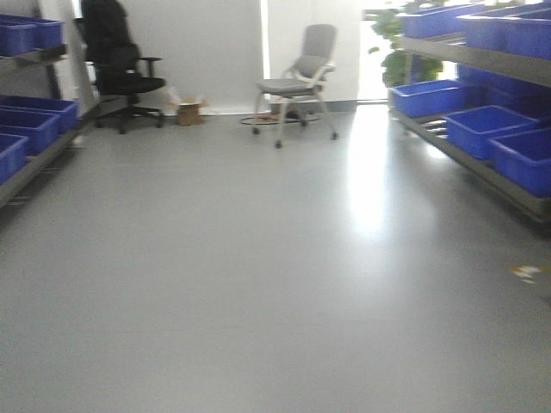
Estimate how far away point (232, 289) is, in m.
1.631
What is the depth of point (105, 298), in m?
1.615
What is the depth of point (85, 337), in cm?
139.2
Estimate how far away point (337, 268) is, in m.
1.751
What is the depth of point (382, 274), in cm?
169.2
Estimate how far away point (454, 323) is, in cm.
140.5
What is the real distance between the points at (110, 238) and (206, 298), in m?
0.740
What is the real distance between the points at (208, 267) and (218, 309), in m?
0.300
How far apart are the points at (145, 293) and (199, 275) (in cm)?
21.6
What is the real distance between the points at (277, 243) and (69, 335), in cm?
91.1
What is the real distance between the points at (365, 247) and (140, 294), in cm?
96.0
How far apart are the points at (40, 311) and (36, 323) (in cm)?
5.4
